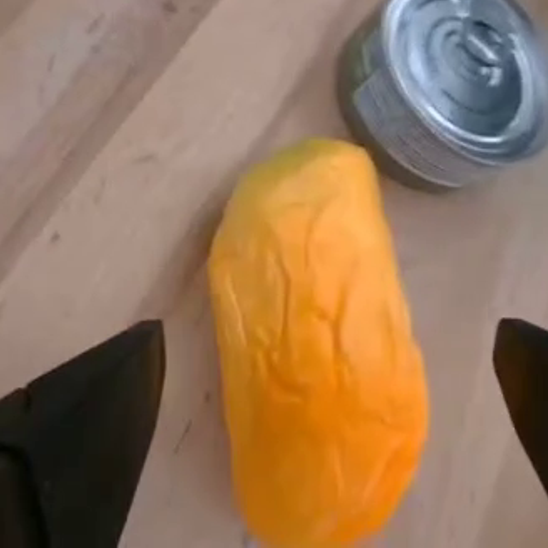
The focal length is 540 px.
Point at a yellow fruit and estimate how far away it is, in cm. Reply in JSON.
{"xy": [324, 375], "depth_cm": 13.5}
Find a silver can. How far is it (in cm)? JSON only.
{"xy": [446, 74], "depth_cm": 19.9}
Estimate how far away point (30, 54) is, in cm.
17.2
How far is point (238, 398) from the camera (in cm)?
14.0
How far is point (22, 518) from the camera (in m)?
0.059
